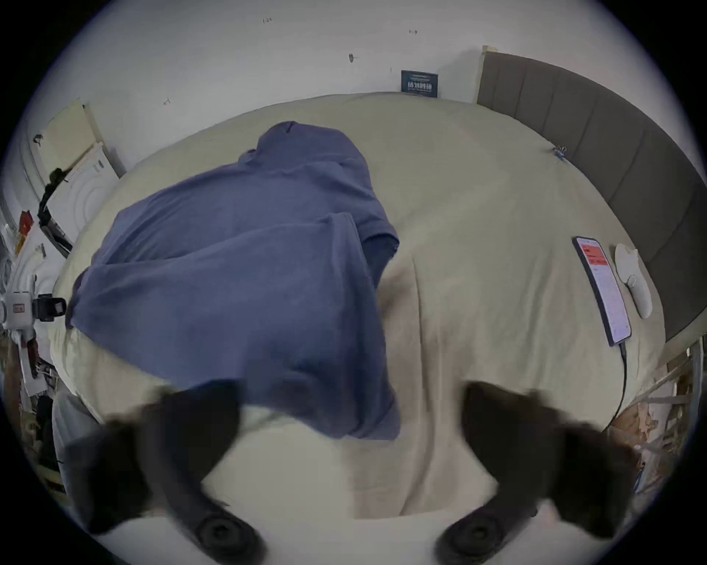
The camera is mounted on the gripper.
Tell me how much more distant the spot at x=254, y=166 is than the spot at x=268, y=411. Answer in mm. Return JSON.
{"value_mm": 197}
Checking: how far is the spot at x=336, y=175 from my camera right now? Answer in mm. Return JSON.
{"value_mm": 280}
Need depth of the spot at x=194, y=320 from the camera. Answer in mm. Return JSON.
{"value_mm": 197}
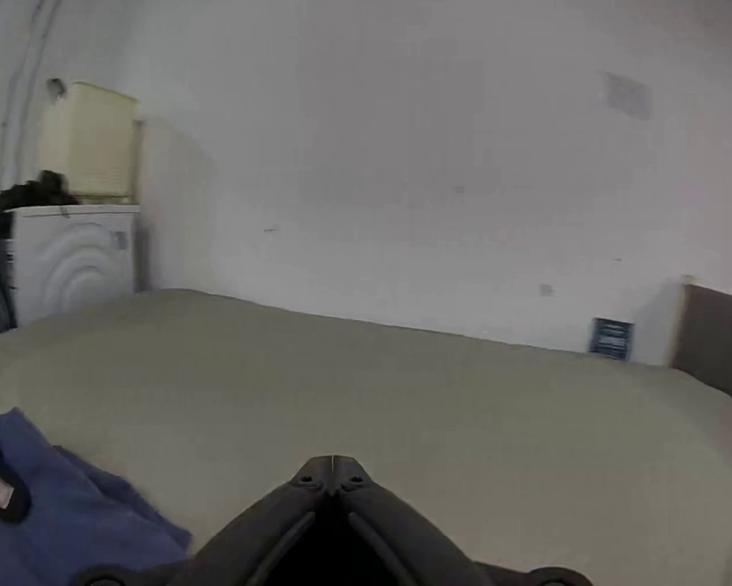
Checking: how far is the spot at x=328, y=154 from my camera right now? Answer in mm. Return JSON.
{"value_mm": 1050}
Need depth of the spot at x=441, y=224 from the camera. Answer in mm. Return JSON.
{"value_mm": 1029}
